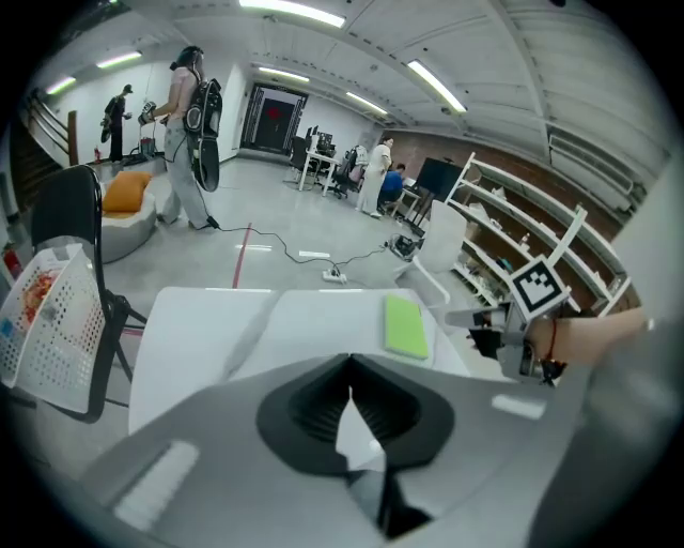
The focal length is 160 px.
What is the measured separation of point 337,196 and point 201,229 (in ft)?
9.452

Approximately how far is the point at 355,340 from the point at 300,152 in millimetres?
3341

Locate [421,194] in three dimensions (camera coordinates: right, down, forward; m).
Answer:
(1.887, -2.016, 3.610)

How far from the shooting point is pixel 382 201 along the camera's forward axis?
3.625 metres

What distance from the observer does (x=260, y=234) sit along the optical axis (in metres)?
1.399

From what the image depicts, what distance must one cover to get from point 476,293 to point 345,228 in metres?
2.390

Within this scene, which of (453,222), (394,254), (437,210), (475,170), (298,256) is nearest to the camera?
(437,210)

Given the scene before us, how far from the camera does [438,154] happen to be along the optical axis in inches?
125.83

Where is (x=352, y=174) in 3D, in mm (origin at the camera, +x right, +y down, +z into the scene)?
(114, -2090, 3081)

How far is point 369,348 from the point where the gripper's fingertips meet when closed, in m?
0.384

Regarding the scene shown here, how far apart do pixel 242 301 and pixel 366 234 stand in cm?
206.7

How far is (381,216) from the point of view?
10.633 ft

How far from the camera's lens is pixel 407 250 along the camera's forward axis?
221.2 centimetres

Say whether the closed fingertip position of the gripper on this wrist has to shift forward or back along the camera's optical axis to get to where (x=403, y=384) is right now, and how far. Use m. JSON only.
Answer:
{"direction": "back", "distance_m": 0.041}

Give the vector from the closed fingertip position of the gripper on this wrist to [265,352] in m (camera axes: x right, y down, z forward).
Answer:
(-0.202, 0.134, 0.229)

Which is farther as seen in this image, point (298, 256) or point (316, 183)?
point (316, 183)

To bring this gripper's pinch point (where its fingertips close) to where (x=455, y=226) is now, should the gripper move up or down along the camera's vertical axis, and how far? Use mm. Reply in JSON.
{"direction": "up", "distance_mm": 356}

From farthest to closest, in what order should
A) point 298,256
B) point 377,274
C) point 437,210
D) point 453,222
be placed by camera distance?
point 377,274 → point 298,256 → point 453,222 → point 437,210

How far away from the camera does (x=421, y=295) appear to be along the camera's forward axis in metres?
0.808

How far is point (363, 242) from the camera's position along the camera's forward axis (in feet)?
6.749

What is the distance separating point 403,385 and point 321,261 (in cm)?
139.7

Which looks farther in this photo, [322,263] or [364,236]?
[364,236]

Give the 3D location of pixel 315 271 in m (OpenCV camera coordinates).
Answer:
(-0.254, -0.023, 1.308)

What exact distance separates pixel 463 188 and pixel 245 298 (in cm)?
403.3

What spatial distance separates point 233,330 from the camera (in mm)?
342

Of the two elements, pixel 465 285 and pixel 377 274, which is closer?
pixel 377 274

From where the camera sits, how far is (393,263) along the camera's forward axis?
192.6 cm
